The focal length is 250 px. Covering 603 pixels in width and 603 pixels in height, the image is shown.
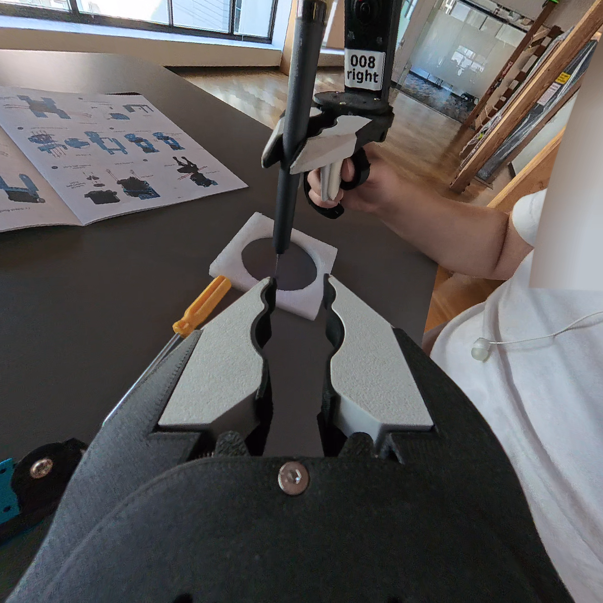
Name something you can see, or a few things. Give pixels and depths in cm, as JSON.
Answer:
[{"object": "orange plastic screwdriver handle", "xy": [203, 305], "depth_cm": 21.9}, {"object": "open printed assembly booklet", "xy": [98, 153], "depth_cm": 31.5}, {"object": "dark grey worktop", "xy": [98, 293], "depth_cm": 21.1}]

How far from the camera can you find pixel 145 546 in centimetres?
4.2

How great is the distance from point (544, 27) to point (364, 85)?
824.0 centimetres

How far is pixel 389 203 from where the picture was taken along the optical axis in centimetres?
31.2

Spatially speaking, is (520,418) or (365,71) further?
(365,71)

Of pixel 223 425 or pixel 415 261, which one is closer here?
pixel 223 425

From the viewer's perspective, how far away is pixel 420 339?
0.961 ft

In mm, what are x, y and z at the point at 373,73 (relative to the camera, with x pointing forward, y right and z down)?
(238, 68, -214)

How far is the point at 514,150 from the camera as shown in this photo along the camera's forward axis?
434.3 centimetres

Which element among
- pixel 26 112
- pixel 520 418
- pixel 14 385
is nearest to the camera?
pixel 14 385

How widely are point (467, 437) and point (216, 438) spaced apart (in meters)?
0.061

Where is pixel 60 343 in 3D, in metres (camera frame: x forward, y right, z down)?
(0.182, -0.173, 0.030)

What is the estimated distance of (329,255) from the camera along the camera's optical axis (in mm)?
316

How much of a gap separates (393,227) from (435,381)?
326mm

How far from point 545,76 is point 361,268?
4.512 meters

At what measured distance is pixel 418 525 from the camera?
0.144 ft

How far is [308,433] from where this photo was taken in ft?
0.643

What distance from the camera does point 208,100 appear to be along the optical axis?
52.2 centimetres
